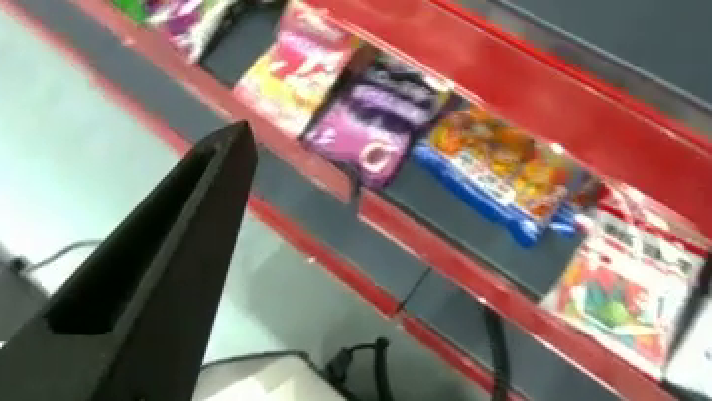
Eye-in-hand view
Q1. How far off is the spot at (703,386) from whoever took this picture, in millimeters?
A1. 546 mm

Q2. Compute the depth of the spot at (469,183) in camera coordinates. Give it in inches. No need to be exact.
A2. 26 in

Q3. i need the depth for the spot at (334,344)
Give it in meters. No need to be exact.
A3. 1.17 m

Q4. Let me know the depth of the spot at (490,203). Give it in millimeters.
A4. 641 mm

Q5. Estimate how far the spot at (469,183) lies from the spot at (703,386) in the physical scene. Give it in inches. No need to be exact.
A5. 11 in

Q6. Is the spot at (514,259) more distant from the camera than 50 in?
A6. no

